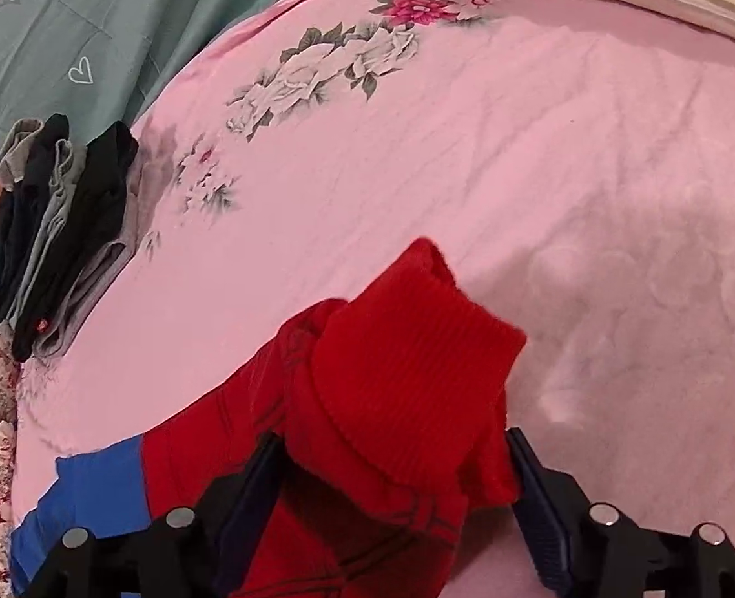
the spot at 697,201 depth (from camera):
12 cm
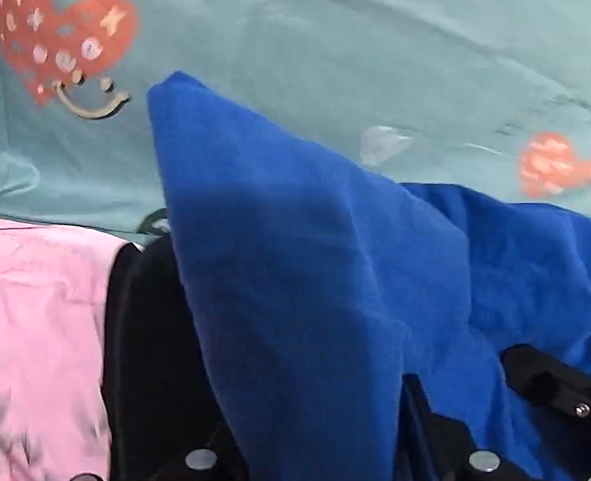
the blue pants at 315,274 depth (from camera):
9 cm
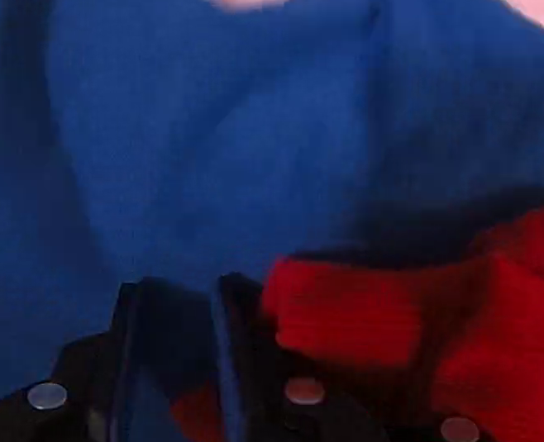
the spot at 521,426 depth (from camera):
8 cm
